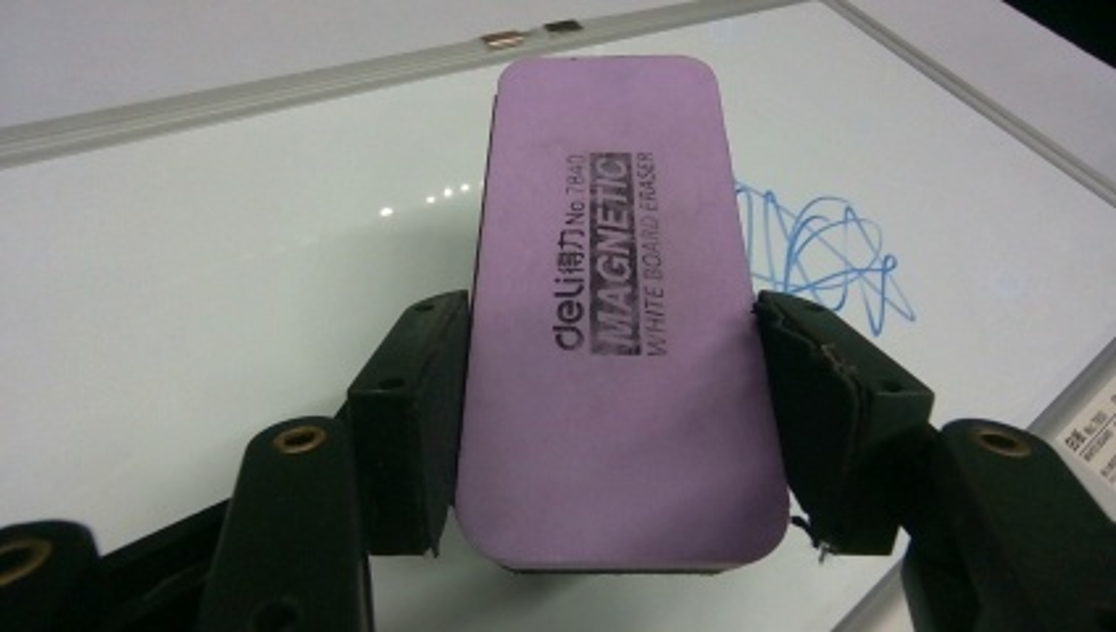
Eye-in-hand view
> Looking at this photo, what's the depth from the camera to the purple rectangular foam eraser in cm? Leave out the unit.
8.6
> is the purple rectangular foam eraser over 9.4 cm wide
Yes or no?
No
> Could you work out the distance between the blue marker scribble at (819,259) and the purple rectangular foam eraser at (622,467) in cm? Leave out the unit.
16.3
